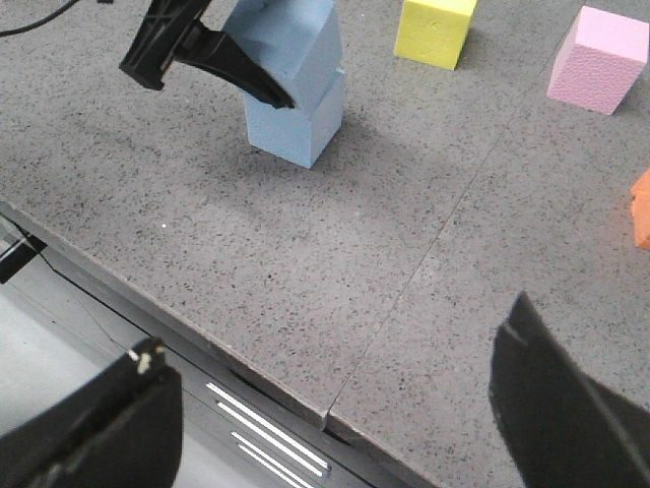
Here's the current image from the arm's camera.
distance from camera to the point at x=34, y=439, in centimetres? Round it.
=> about 7 centimetres
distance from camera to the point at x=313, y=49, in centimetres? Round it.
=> about 32 centimetres
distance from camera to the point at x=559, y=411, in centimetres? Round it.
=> about 8 centimetres
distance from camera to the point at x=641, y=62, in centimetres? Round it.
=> about 42 centimetres
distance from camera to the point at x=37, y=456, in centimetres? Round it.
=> about 7 centimetres
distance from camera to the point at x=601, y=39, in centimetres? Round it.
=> about 43 centimetres
